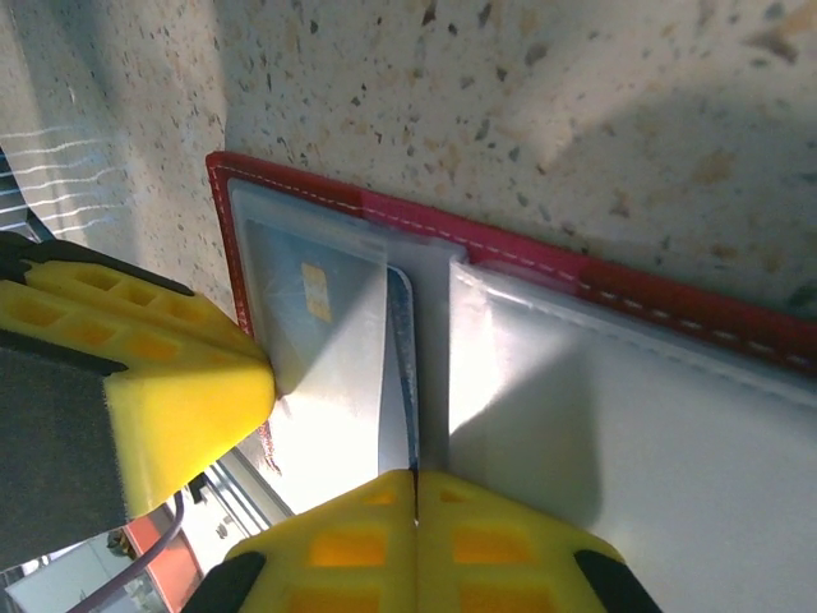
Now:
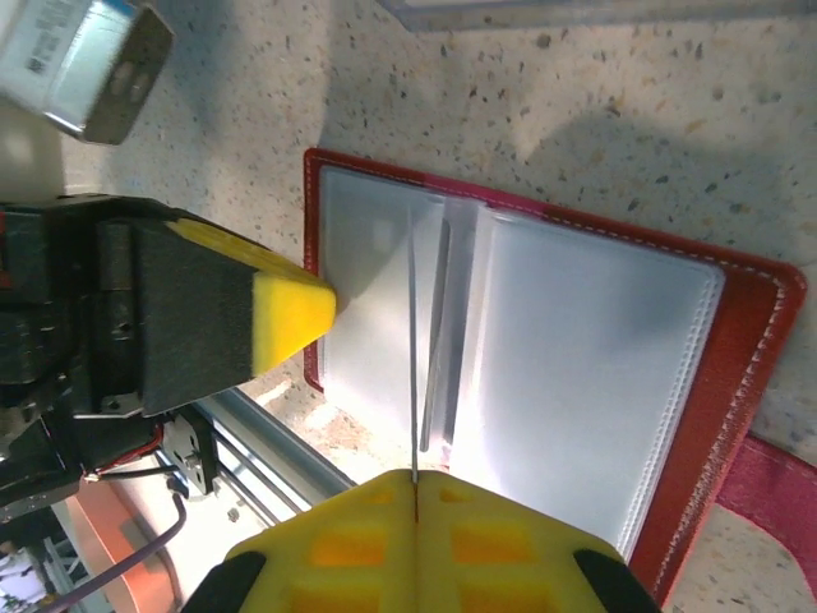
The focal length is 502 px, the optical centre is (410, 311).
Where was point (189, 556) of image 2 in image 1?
[199, 543]
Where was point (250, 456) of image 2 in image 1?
[227, 479]
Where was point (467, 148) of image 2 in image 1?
[427, 133]
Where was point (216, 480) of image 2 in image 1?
[203, 491]
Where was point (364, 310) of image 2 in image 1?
[297, 378]
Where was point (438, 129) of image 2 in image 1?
[374, 93]
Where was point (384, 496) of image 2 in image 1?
on the gripper
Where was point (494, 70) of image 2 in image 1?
out of view
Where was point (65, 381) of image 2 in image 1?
out of view
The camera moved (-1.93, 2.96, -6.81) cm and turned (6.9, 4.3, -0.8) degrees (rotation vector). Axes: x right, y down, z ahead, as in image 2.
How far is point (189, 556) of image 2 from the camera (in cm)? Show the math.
Same point in image 1: (199, 543)
Lens distortion: small
Without the rotation = (199, 543) rotated by (-6.9, -4.3, 0.8) degrees = (133, 628)
Disparity in y = 628 - 556 = 72 px
Pixels from centre = 628 - 311 = 317 px
Depth = (focal length · move down - pixels from centre · move ahead) / disparity = (502 · 2.96 - 317 · (-6.81)) / 72 = (1485.92 - (-2158.77)) / 72 = 3644.69 / 72 = 50.6 cm
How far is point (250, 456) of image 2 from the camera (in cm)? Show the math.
Same point in image 1: (227, 479)
Lens distortion: small
Without the rotation = (227, 479) rotated by (-6.9, -4.3, 0.8) degrees = (169, 553)
Disparity in y = 553 - 456 = 97 px
Pixels from centre = 553 - 311 = 242 px
Depth = (focal length · move down - pixels from centre · move ahead) / disparity = (502 · 2.96 - 242 · (-6.81)) / 97 = (1485.92 - (-1648.02)) / 97 = 3133.94 / 97 = 32.3 cm
